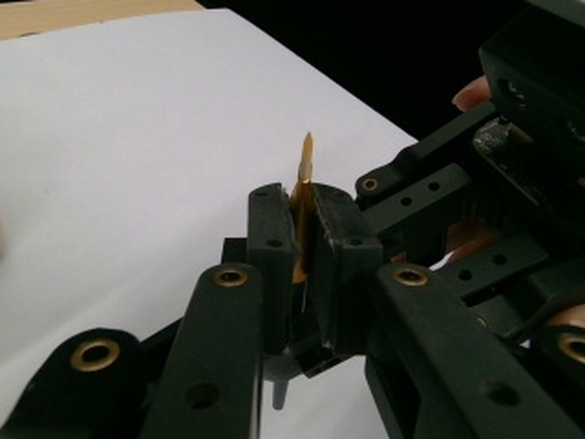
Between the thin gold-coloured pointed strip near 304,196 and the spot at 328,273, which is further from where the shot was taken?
The thin gold-coloured pointed strip near 304,196 is more distant.
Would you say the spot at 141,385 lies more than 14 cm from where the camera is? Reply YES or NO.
NO.
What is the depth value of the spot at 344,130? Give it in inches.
Close to 17.1 in.
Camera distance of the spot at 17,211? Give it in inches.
Close to 9.3 in.
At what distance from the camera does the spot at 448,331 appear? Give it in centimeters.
About 6.1 cm from the camera.
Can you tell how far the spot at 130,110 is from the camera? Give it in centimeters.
Its depth is about 33.5 cm.
